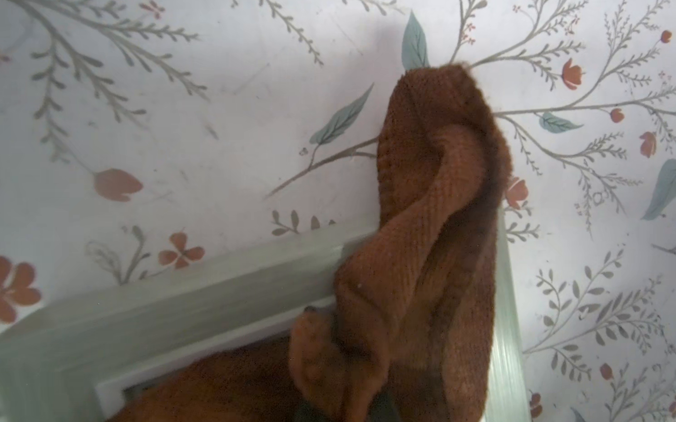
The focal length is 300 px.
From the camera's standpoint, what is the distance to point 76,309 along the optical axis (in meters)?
0.093

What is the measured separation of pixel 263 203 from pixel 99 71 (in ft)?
0.201

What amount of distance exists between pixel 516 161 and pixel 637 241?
84 mm

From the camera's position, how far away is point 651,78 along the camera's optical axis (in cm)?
13.6

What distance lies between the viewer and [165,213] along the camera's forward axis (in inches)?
4.02

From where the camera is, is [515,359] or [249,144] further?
[515,359]

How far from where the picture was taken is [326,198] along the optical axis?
0.366 ft

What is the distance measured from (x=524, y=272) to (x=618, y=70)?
0.099 meters

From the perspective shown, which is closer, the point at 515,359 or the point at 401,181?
the point at 401,181

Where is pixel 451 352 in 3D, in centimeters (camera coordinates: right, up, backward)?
(3.6, -4.2, -9.7)

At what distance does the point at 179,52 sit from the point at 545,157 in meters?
0.148

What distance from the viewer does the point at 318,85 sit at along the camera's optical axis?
106 millimetres

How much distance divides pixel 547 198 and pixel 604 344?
80 millimetres

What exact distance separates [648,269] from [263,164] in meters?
0.196

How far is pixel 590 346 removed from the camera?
0.148 meters

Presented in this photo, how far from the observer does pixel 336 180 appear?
0.366 ft

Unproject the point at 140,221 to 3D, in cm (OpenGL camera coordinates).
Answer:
(-6.2, -0.3, -10.1)

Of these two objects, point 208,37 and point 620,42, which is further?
point 620,42

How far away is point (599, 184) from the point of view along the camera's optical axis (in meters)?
0.137

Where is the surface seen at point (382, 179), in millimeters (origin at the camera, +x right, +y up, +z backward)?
(16, 11, -108)

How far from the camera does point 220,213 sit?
105 millimetres
